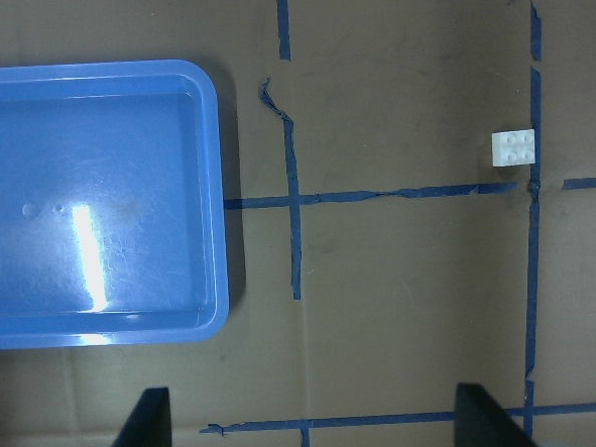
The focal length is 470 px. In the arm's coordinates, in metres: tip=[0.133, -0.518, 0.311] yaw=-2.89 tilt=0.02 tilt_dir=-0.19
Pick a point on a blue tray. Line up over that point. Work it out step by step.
Blue tray: at (88, 212)
Where the gripper would land: (294, 258)
Offset right in the image ≈ -0.205 m
Offset up in the image ≈ 0.051 m
Image right, in the arm's axes = (cos(yaw), sin(yaw)) = (cos(-2.89), sin(-2.89)) = (-0.969, -0.249)
Image up, in the arm's axes = (-sin(yaw), cos(yaw)) = (0.249, -0.969)
Move = offset right × image right + offset up × image up = -0.205 × (-0.969, -0.249) + 0.051 × (0.249, -0.969) = (0.211, 0.002) m
New position = tip + move = (0.133, -0.518) + (0.211, 0.002) = (0.344, -0.516) m
Distance to move = √(0.211² + 0.002²) = 0.211 m
Lined up already (within 0.02 m)? 0.211 ≥ 0.02, so no
